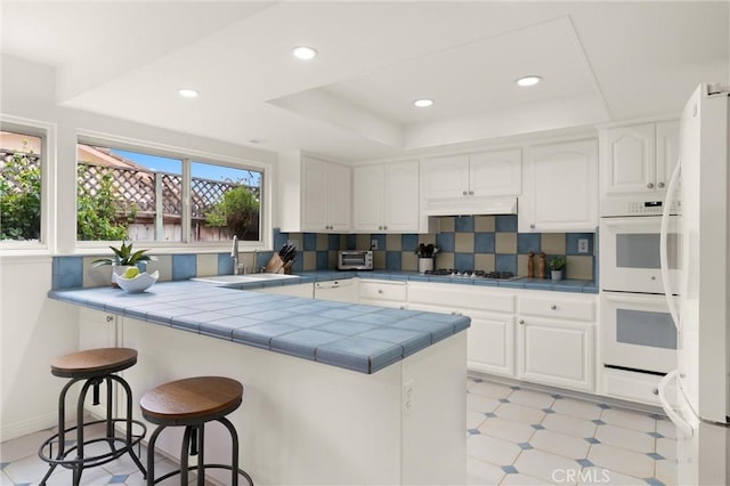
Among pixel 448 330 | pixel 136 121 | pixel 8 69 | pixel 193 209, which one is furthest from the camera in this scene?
pixel 193 209

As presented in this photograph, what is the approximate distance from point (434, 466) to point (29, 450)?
7.70ft

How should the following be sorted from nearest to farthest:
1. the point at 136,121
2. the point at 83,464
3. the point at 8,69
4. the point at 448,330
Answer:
the point at 448,330 → the point at 83,464 → the point at 8,69 → the point at 136,121

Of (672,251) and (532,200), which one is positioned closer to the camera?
(672,251)

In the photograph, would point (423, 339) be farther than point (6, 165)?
No

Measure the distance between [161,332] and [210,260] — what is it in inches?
56.4

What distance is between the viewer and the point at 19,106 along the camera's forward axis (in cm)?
256

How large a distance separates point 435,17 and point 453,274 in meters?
2.72

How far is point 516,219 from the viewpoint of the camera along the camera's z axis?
393cm

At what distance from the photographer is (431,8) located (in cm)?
157

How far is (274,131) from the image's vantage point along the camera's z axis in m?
3.31

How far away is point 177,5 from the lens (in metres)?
1.84

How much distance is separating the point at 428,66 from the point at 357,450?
7.19 ft

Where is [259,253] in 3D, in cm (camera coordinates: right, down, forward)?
(-102, 11, 404)

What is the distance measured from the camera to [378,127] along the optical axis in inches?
143

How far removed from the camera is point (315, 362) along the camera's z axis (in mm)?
1487

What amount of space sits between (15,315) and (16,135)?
3.73 feet

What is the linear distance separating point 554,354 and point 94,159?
12.2 feet

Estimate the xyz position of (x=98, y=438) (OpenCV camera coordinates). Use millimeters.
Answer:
(-1488, 1093, 2330)

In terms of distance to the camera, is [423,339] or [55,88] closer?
[423,339]

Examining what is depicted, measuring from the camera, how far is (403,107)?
3400 millimetres

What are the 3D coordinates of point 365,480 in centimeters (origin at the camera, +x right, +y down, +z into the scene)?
(0, 84, 147)

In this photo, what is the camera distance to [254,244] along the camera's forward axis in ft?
13.4
